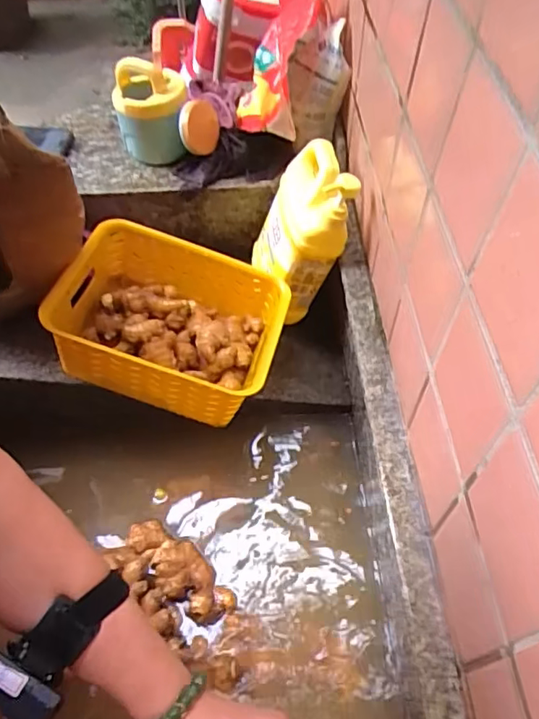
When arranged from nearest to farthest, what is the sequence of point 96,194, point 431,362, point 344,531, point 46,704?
point 46,704 < point 431,362 < point 344,531 < point 96,194

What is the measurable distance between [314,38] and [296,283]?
31.4cm

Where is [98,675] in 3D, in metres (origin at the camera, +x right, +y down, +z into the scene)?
(-0.114, 0.211, 0.353)

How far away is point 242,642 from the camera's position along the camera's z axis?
0.578 metres

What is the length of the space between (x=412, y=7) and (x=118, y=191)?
42.4 centimetres

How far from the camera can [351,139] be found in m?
0.750

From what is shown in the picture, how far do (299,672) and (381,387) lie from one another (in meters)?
0.314

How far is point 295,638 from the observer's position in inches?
22.99

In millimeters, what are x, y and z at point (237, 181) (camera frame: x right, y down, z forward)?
(-45, -250, 772)

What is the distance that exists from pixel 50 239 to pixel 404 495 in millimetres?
434

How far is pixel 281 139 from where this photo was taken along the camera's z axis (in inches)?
29.48

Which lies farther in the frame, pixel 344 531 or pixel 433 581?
pixel 344 531

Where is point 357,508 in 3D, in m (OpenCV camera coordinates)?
(0.109, 0.183, 0.663)

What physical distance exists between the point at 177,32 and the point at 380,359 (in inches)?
39.38

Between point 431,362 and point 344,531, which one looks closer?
point 431,362

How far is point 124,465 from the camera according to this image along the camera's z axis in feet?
2.443

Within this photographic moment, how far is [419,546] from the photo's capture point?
19.03 inches

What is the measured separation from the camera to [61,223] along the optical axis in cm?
53.8

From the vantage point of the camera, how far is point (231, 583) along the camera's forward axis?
0.616 metres

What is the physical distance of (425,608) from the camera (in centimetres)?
45.2

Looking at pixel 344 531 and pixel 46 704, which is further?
pixel 344 531

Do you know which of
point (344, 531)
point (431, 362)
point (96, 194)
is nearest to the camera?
point (431, 362)

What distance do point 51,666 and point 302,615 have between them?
31.3cm
